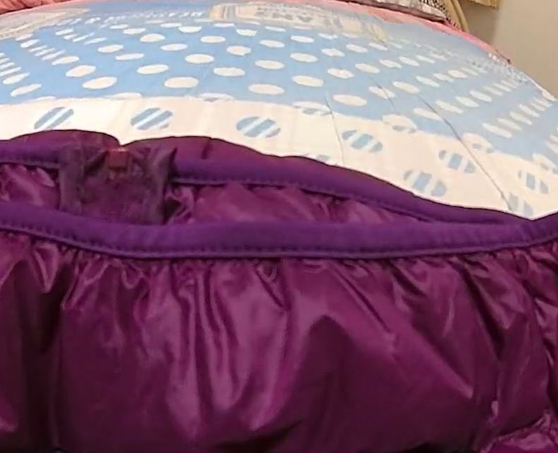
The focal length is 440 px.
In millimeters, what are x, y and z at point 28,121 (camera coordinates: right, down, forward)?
(-177, -86, 273)

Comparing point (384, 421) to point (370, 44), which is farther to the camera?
point (370, 44)

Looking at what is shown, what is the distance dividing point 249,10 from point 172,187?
2.304 feet

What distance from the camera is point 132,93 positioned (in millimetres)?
323

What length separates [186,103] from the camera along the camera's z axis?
30.9cm

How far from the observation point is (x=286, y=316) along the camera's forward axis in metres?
0.104

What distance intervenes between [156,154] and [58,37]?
0.538m

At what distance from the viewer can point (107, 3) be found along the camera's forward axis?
32.46 inches

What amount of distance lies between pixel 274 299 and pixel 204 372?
0.083 feet

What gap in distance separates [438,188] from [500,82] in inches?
17.68

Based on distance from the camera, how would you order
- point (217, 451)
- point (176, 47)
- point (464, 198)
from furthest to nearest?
1. point (176, 47)
2. point (464, 198)
3. point (217, 451)

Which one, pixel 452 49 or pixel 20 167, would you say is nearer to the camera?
pixel 20 167

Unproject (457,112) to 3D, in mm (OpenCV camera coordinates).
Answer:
(171, -118, 388)

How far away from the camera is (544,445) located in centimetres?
10.7

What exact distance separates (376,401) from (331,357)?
0.056 feet

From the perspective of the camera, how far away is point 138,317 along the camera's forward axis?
0.102m

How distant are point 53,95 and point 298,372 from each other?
0.328 m

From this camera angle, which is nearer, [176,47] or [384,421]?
[384,421]

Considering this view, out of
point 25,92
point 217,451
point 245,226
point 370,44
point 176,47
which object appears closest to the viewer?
point 217,451

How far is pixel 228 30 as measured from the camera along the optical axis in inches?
21.59

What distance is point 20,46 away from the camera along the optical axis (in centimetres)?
50.8

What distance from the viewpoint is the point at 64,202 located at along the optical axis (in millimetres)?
124

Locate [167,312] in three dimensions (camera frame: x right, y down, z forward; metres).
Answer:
(-0.027, 0.021, 0.103)
